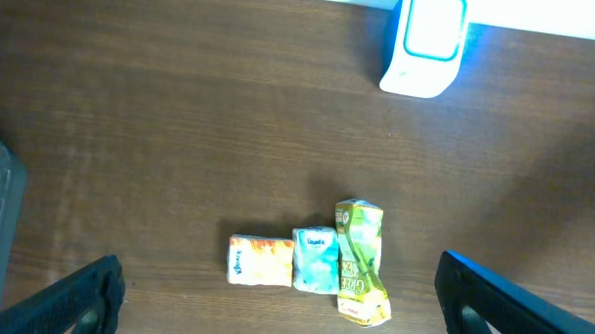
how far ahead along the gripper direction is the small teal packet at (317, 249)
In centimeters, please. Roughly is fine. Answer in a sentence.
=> The forward offset of the small teal packet at (317, 249) from the gripper's fingertips along the approach axis is 21 centimeters.
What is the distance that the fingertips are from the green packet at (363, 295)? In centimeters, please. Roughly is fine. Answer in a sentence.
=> From the fingertips, the distance to the green packet at (363, 295) comes to 29 centimeters.
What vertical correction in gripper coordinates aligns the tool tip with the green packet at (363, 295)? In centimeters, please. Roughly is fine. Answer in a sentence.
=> In the gripper frame, the vertical correction needed to align with the green packet at (363, 295) is 22 centimeters down.
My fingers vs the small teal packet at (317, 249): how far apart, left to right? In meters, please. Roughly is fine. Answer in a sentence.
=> The arm's lateral step to align the jaws with the small teal packet at (317, 249) is 0.04 meters right.
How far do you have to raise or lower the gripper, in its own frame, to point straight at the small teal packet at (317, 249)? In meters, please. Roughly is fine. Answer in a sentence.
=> For the arm to point straight at the small teal packet at (317, 249), its up/down shift in the tool frame is 0.18 meters down.
